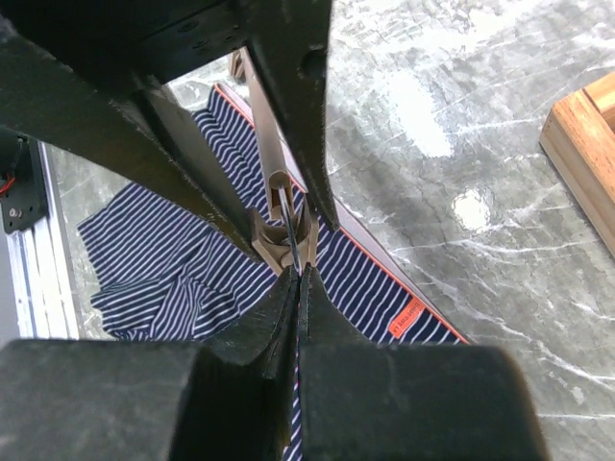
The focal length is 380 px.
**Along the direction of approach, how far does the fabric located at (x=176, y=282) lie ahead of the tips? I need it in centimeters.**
To be level with the fabric located at (x=176, y=282), the gripper must still advance 9.7 centimetres.

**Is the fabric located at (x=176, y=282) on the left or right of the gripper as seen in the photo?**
With the gripper as reference, the fabric located at (x=176, y=282) sits to the left.

